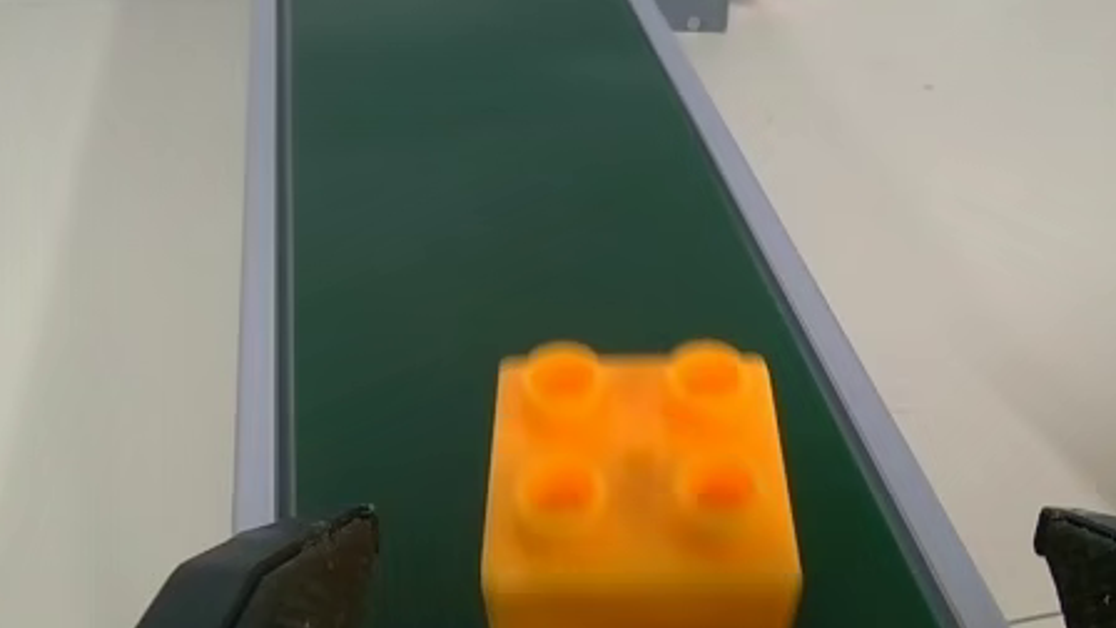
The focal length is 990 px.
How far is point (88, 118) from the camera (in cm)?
33.9
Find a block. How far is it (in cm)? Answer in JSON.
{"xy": [643, 559], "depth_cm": 8.8}
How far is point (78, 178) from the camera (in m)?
0.315
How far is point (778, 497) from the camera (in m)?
0.090
